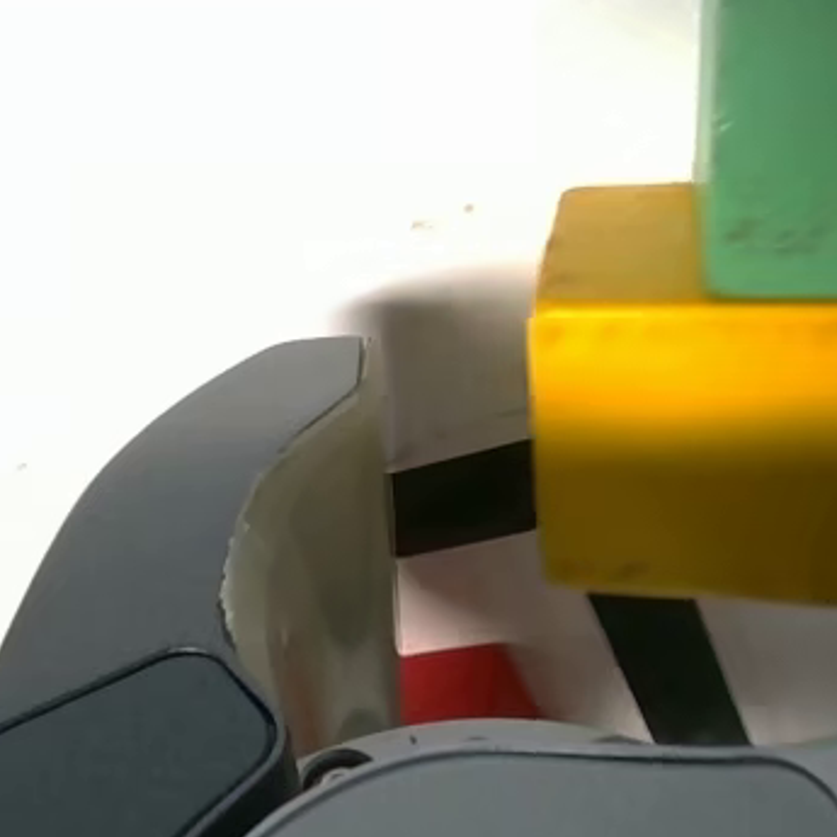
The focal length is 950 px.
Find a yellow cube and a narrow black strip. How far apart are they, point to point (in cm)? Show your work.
Yellow cube: at (724, 445), depth ≈ 10.3 cm
Narrow black strip: at (658, 639), depth ≈ 17.4 cm
Gap in the image plane ≈ 3.9 cm
Depth gap = 17.4 - 10.3 = 7.1 cm
Straight-line distance = sqrt(gap in the image plane^2 + depth gap^2) = sqrt(3.9^2 + 7.1^2) = 8.1 cm
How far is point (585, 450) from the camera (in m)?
0.108
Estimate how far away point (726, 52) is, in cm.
8.4
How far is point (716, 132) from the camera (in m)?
0.087
